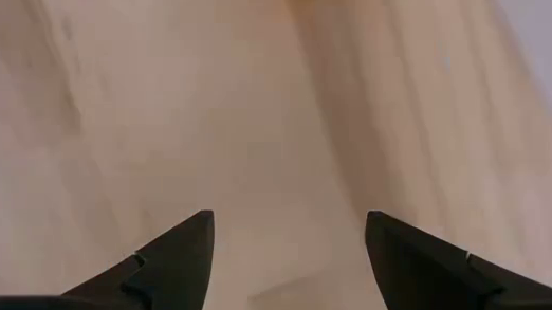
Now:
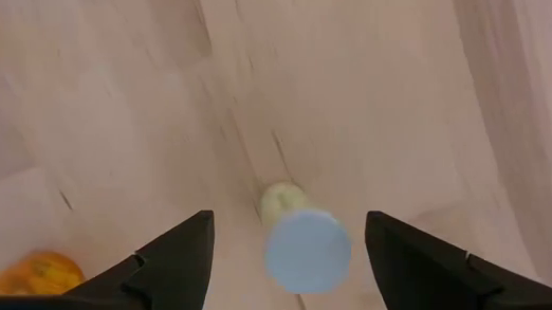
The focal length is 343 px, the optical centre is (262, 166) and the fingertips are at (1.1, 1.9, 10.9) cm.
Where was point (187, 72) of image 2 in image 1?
[55, 149]
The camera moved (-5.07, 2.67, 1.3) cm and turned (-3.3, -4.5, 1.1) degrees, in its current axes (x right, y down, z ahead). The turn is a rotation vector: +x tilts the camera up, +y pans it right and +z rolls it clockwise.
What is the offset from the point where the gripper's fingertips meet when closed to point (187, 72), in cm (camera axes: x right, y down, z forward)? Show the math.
Same point in image 1: (55, 149)
Lens distortion: small
Without the rotation = (55, 149) rotated by (3.3, 4.5, -1.1) degrees = (89, 134)
Disparity in x = 89 - 187 = -98 px
Pixels from centre = 89 - 262 = -173 px
Depth = (focal length * move right - pixels from centre * move ahead) / disparity = (343 * (-5.07) - (-173) * 1.3) / (-98) = (-1739.01 - (-224.9)) / (-98) = -1514.11 / (-98) = 15.5 cm
Right of the camera = (x - centre x) * depth / focal length = (187 - 262) * 15.5 / 343 = -3.4 cm
Down from the camera = (y - centre y) * depth / focal length = (72 - 166) * 15.5 / 343 = -4.2 cm
Offset = (right, down, depth) - fingertips = (-3.4, -4.2, 15.5) - (1.1, 1.9, 10.9) = (-4.5, -6.1, 4.6) cm
Is that point where the fingertips would close? no
